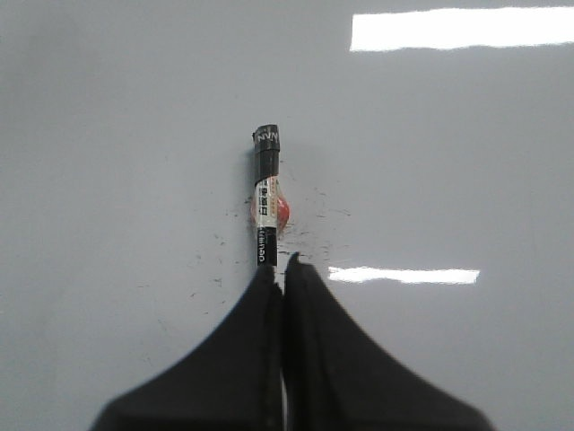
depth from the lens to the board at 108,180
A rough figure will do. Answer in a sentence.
The depth is 356mm.
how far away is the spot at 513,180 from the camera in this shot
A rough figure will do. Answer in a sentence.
It's roughly 352mm from the lens.
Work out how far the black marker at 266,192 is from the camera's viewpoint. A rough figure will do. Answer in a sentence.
That's 324mm.
